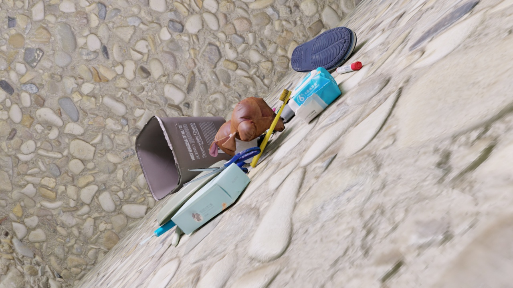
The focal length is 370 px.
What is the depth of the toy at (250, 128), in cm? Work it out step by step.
Edges: (211, 155), (281, 119)
Physical span across the line of sight ≈ 18.1 cm
Span in the image = √((281 - 211)² + (155 - 119)²) = 79 px
Distance = focal length · physical span / span in the image = 370 · 18.1 / 79 = 84.8 cm
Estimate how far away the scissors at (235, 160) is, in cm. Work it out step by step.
Edges: (183, 185), (260, 149)
Physical span across the line of sight ≈ 17.0 cm
Span in the image = √((260 - 183)² + (185 - 149)²) = 85 px
Distance = focal length · physical span / span in the image = 370 · 17.0 / 85 = 74.0 cm
